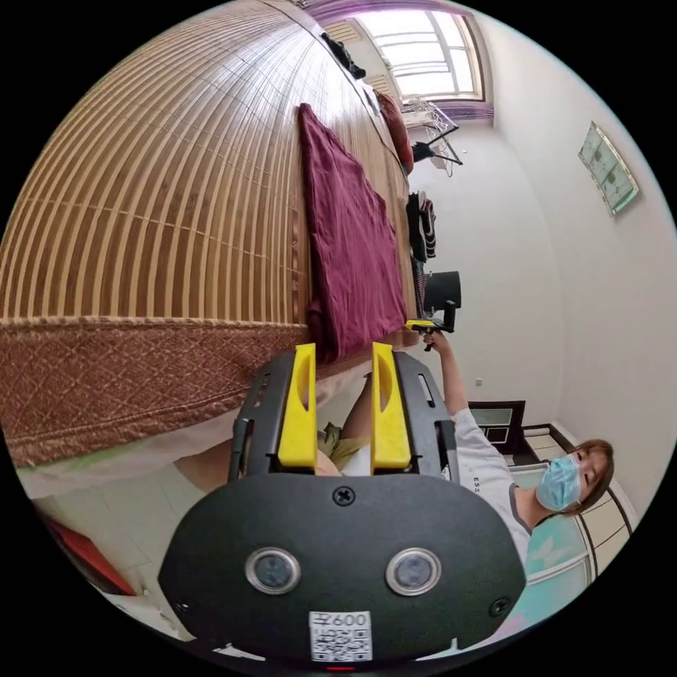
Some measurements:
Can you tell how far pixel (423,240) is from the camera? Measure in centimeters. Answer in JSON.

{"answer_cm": 140.5}

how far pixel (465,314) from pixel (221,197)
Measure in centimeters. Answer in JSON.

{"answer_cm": 458.4}

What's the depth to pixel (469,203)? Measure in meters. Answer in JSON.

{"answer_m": 3.275}

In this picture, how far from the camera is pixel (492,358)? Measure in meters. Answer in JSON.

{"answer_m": 3.616}

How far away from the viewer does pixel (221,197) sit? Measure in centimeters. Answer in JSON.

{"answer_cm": 18.0}

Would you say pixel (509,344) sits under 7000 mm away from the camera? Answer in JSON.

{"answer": true}

